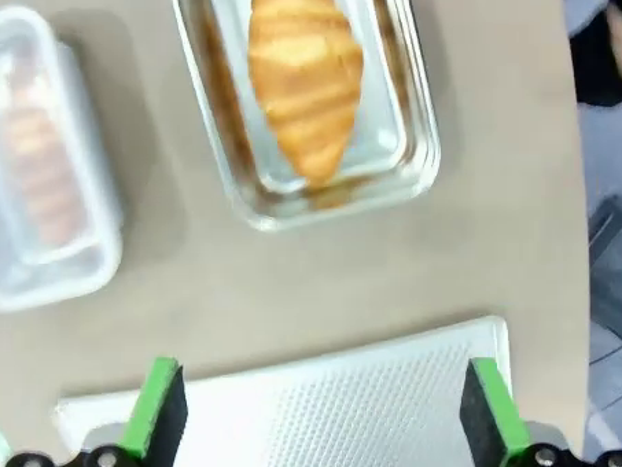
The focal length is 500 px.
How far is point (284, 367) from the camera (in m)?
0.387
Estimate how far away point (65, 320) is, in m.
0.377
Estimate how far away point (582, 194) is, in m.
0.351
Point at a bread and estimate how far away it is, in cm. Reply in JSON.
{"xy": [306, 65], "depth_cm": 27.0}
